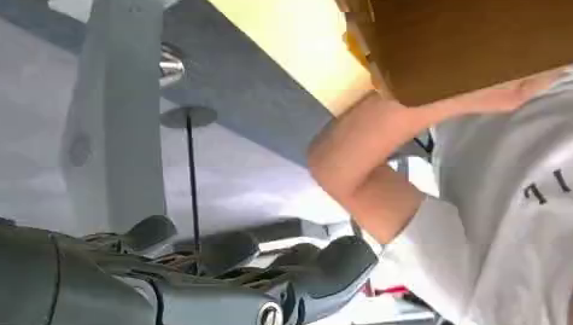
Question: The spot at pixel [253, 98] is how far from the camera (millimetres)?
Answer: About 2374 millimetres.

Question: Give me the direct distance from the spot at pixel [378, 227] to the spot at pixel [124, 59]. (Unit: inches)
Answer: Approximately 36.0 inches.

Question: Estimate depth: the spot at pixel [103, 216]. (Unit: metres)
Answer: Estimated at 1.202 metres.

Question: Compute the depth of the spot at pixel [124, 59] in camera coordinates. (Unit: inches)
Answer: Its depth is about 53.7 inches.

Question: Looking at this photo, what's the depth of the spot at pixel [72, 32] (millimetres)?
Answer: Its depth is about 1639 millimetres.

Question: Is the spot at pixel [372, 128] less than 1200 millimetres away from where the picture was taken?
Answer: yes

